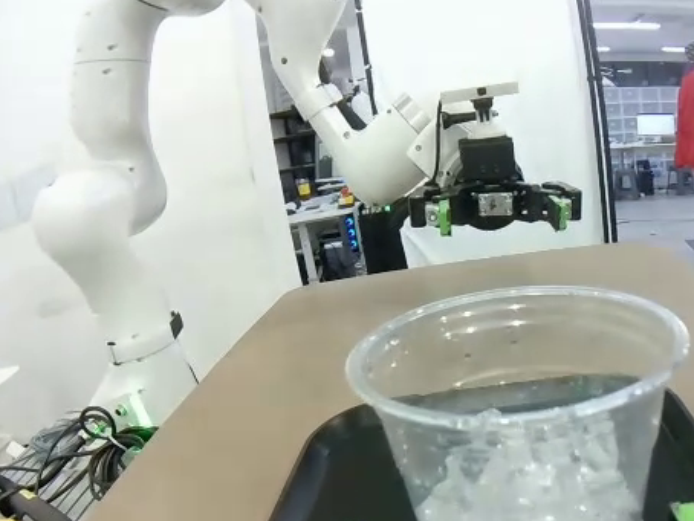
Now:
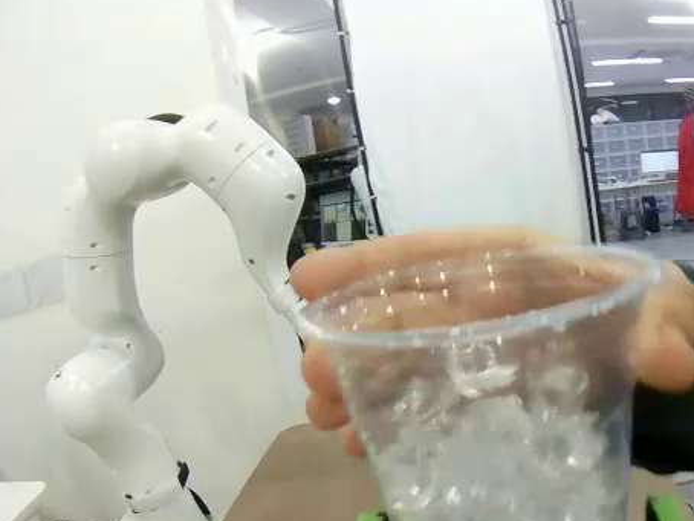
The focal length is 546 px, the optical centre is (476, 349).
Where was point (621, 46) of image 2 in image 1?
[622, 7]
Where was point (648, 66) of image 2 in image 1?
[646, 32]
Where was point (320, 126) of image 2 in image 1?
hidden
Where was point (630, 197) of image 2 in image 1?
[624, 160]
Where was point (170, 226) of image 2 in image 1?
[169, 129]
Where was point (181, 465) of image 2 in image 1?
[174, 315]
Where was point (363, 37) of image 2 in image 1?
out of view
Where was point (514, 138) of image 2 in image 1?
[523, 63]
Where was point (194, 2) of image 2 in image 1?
out of view
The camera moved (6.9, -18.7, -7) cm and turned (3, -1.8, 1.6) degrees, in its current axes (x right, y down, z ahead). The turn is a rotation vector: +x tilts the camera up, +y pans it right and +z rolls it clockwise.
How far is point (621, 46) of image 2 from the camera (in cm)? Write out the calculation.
In image 1: (622, 7)
Lens distortion: too large to triangulate
Estimated depth ≈ 532.5 cm
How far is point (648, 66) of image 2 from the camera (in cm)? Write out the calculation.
In image 1: (646, 32)
Lens distortion: too large to triangulate
Estimated depth ≈ 573.5 cm
